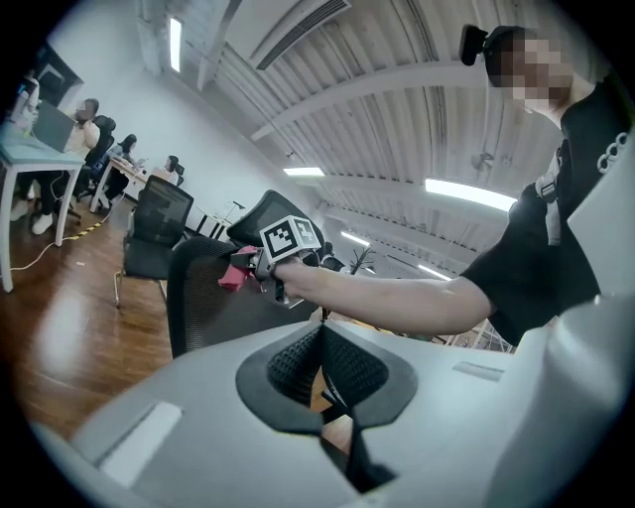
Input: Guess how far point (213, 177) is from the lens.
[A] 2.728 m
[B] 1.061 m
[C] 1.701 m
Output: A
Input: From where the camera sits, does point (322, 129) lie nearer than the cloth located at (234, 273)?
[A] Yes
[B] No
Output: B
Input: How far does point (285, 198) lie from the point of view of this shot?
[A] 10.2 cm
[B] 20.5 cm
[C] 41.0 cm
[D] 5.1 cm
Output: C
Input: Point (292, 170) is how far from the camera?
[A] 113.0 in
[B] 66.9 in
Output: A
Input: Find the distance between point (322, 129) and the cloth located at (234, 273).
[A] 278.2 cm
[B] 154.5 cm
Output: A
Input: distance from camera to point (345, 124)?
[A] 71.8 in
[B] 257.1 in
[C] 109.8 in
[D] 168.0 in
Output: A
